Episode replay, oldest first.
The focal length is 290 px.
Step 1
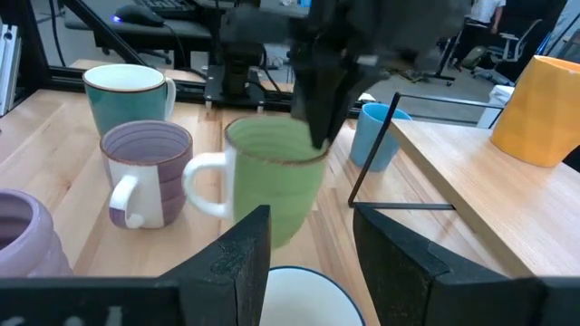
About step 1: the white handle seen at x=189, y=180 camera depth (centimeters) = 23.7
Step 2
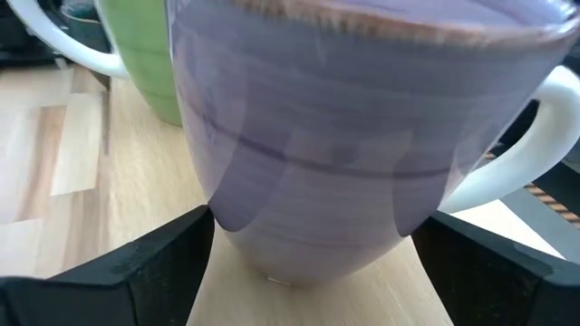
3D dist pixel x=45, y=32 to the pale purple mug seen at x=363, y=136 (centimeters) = 16.8
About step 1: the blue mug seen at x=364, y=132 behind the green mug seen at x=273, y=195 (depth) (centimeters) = 27.6
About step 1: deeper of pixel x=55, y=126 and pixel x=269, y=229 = pixel x=55, y=126
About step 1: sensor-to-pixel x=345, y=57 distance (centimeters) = 22.2
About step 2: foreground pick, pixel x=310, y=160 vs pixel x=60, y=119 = pixel x=310, y=160
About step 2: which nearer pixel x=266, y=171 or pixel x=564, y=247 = pixel x=266, y=171
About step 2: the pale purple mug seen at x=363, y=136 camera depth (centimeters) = 6.2
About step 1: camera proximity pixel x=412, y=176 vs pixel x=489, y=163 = pixel x=489, y=163
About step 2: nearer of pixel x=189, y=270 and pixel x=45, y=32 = pixel x=189, y=270
